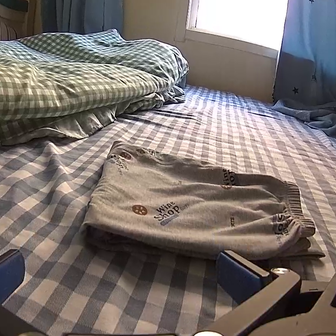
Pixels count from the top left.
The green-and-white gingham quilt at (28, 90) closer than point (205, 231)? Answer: no
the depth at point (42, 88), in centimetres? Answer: 50.1
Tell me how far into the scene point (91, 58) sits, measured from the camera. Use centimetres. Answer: 91.9
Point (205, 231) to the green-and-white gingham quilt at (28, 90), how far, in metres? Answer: 0.372
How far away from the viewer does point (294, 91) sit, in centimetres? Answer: 148.6
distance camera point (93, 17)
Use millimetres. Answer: 1330
